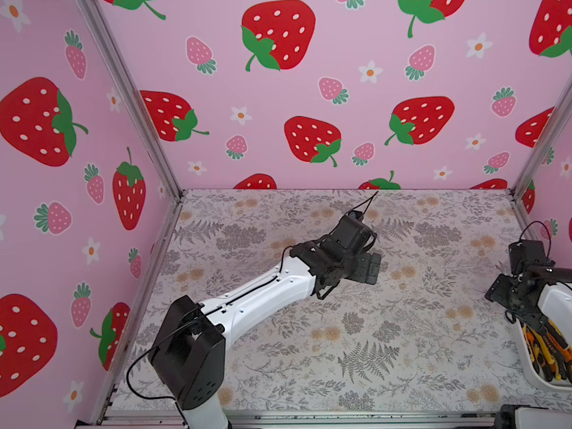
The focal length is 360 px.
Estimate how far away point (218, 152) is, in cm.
114.9
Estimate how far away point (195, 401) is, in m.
0.47
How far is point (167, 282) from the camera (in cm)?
101.7
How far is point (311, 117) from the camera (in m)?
1.06
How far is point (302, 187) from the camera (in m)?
1.24
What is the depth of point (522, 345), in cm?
83.3
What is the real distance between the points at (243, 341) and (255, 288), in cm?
44.7
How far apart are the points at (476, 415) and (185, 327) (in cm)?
68.8
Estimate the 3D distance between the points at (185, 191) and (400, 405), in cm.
95.1
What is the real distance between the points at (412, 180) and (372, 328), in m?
0.56
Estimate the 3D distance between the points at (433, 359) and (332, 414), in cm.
27.3
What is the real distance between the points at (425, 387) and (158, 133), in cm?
101.9
